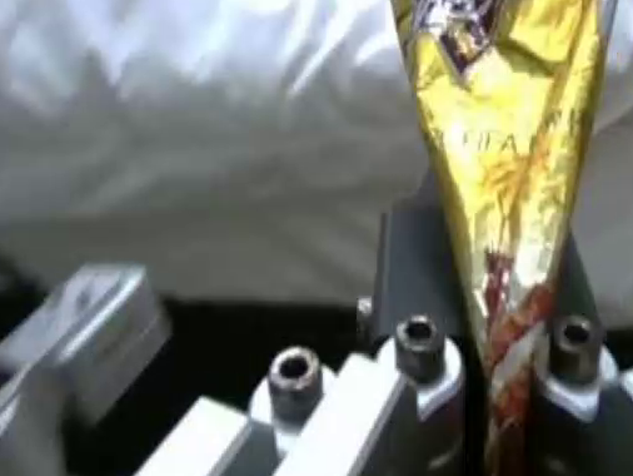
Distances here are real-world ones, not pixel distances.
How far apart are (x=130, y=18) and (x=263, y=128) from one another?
0.107 meters

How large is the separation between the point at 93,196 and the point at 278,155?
0.134m

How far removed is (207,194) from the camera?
1.611 feet

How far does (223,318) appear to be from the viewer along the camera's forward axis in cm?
56.4

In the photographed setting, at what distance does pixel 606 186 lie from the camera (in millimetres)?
629

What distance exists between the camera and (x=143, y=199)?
48.0 cm

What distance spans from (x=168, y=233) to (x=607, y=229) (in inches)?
17.87

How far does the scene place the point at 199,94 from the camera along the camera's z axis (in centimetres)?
45.1

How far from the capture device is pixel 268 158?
0.490 meters

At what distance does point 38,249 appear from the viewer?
0.498 m

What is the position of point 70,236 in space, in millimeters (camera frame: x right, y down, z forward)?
(-181, -2, 493)

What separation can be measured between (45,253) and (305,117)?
0.212 m

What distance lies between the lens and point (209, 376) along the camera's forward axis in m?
0.591

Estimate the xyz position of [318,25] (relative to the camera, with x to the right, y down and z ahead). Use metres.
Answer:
(0.003, -0.125, 0.477)

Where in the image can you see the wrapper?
[504, 4]
